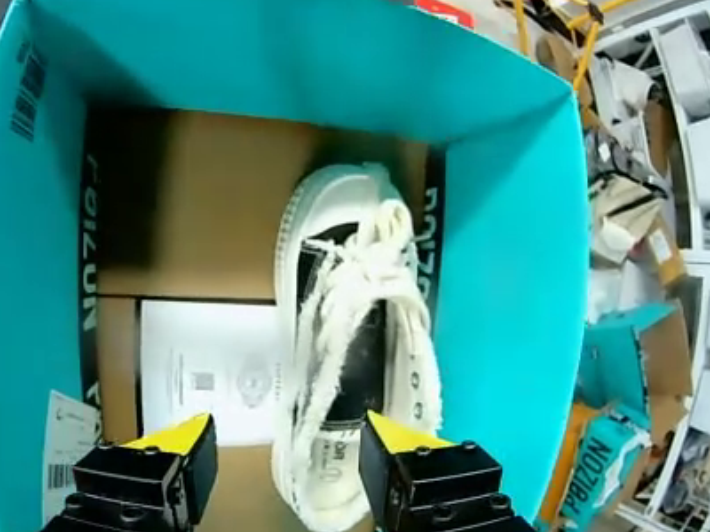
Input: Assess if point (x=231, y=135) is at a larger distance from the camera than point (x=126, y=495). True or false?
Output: true
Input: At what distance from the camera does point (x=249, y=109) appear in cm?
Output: 24.2
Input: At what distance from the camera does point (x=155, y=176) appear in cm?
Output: 22.9
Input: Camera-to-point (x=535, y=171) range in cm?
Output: 20.9
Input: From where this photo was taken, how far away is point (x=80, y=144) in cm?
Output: 17.6
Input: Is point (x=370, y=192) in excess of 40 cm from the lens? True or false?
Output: false
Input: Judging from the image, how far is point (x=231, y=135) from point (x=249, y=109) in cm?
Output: 2.4
